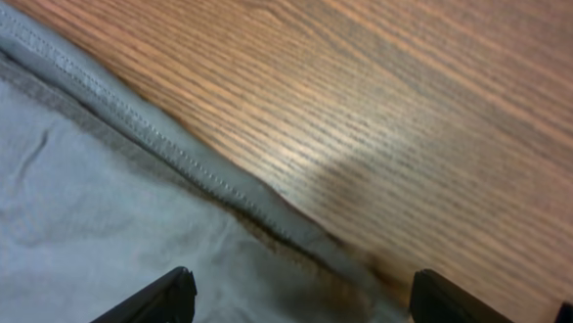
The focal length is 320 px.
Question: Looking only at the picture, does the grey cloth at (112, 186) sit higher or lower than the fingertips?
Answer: In the picture, the grey cloth at (112, 186) appears higher than the fingertips.

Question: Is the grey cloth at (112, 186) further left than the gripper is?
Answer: yes

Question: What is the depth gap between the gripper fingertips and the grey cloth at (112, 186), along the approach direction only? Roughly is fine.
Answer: Still 7 centimetres.

